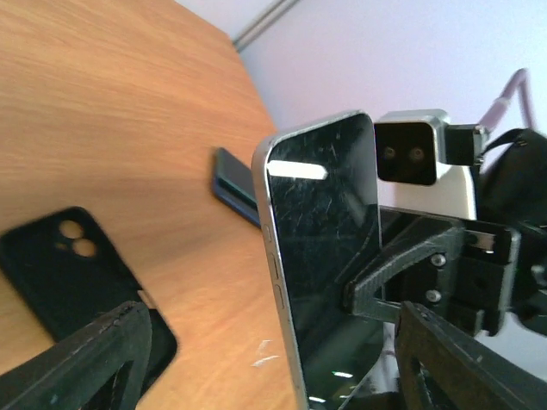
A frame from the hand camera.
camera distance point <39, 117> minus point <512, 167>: 0.056 m
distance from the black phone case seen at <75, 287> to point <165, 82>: 0.338 m
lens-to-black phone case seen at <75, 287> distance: 0.250 m
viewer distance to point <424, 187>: 0.215 m
